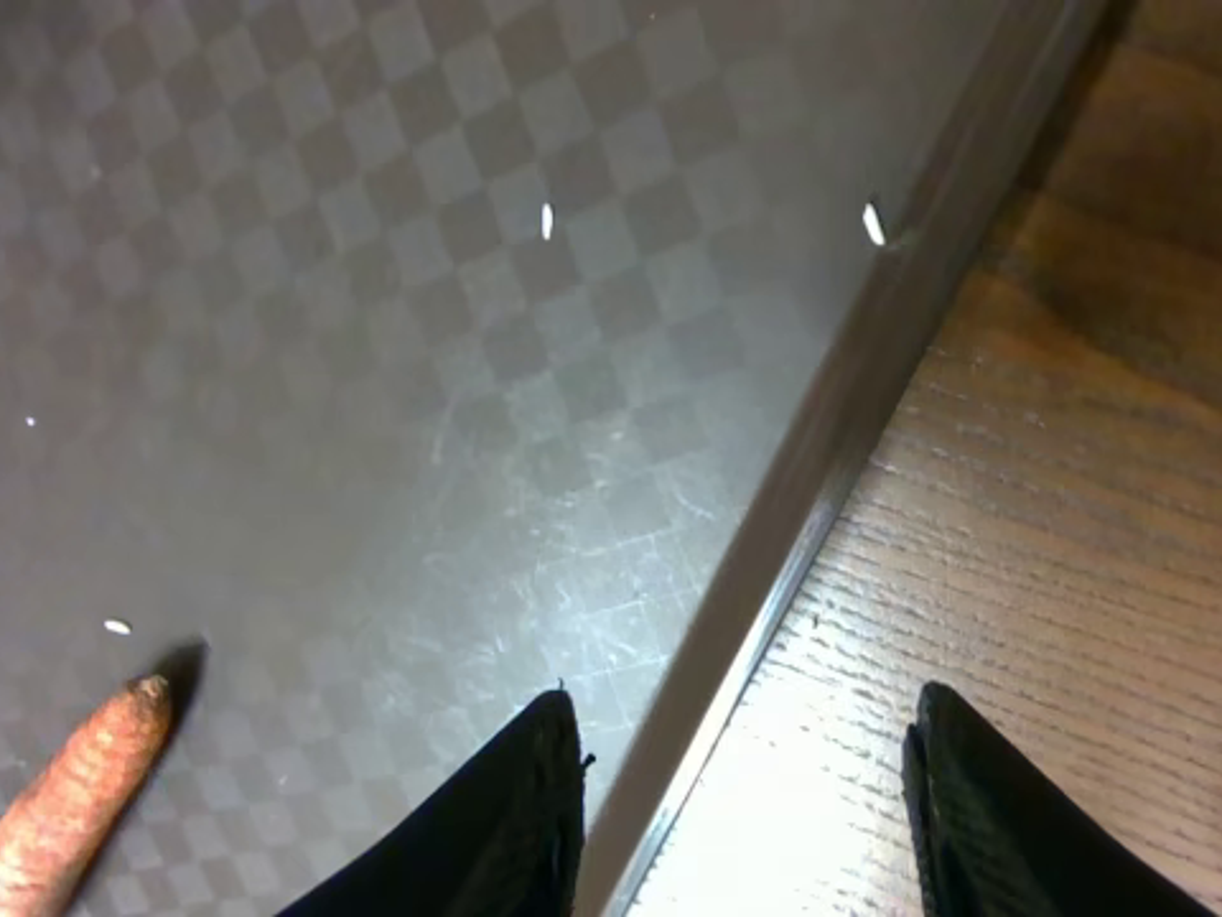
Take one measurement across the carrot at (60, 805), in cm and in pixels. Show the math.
True span ~ 2.4 cm
Edges: (32, 782), (105, 842)
Span in the image = sqrt((105 - 32)**2 + (842 - 782)**2) = 94 px
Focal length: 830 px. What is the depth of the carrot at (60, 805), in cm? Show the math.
Distance from the camera = focal length * true span / span in the image = 830 * 2.4 / 94 = 21.2 cm
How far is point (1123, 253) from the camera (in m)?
0.134
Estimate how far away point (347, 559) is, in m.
0.186
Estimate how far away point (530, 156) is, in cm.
15.5
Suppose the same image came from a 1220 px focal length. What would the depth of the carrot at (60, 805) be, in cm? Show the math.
Distance from the camera = focal length * true span / span in the image = 1220 * 2.4 / 94 = 31.1 cm
